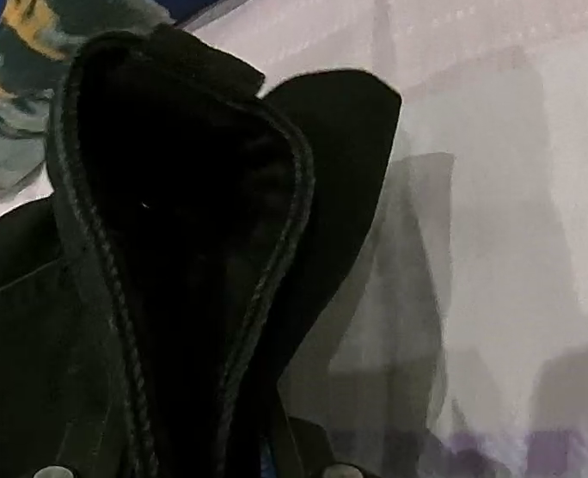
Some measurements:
Seen from the camera, of point (144, 454) and point (395, 222) the further one is point (395, 222).
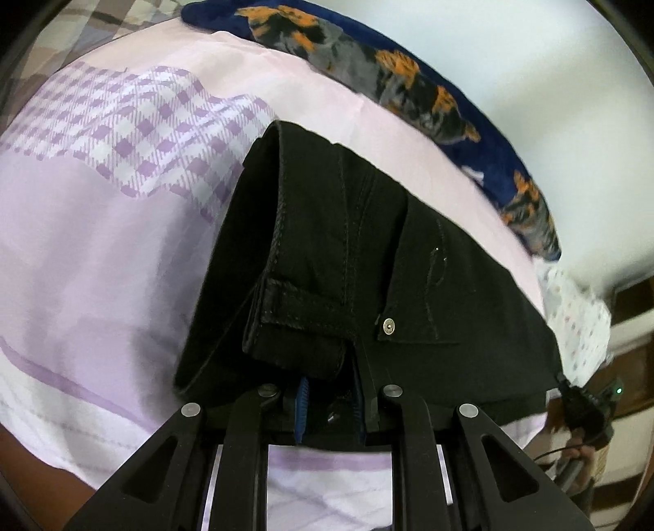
Seen from the camera, of point (122, 373) and point (189, 239) the further one is point (189, 239).
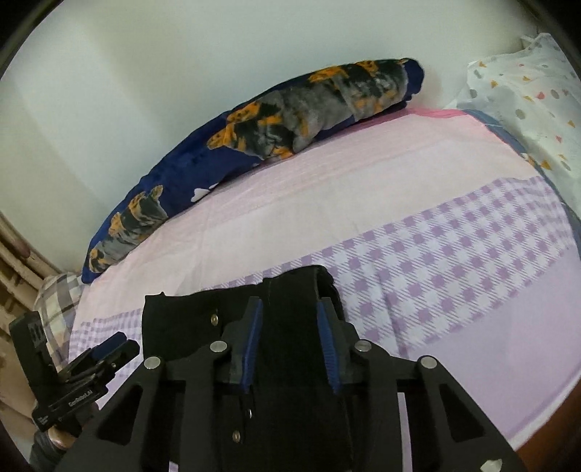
Seen from the camera, of point (229, 343) and point (160, 126) the further one is point (160, 126).
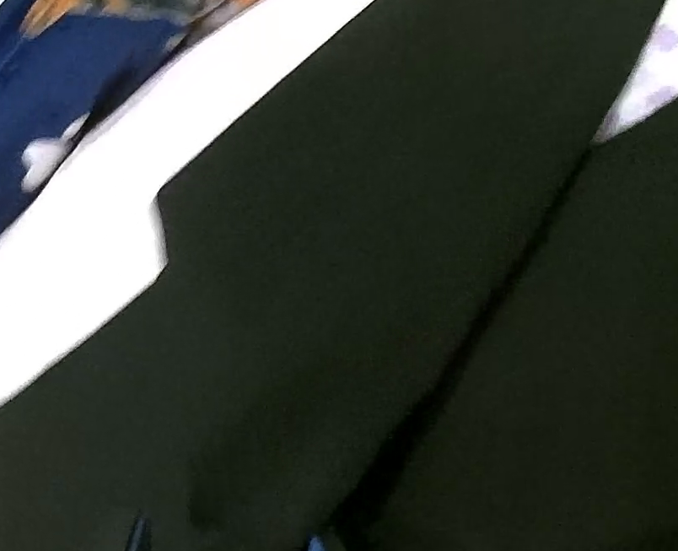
Seen from the camera, of point (13, 178) and point (516, 56) the further one is point (13, 178).
